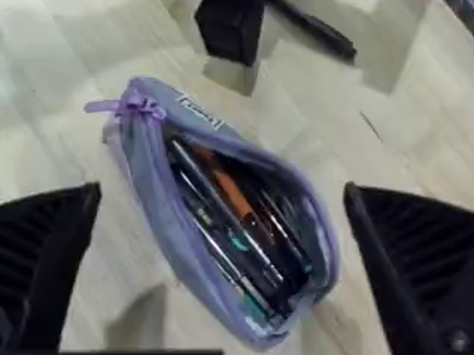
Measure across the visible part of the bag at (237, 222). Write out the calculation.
Real span ~ 20.9 cm
Opposite edges: (140, 76), (297, 312)
Apparent span = sqrt((297 - 140)**2 + (312 - 76)**2) = 283 px
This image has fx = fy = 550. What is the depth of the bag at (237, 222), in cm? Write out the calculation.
Distance = focal length * real span / apparent span = 550 * 20.9 / 283 = 40.6 cm
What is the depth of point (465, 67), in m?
0.50
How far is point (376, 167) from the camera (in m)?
0.47
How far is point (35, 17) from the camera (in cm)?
49.0
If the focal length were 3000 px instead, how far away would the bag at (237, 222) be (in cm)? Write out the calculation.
Distance = focal length * real span / apparent span = 3000 * 20.9 / 283 = 221.6 cm
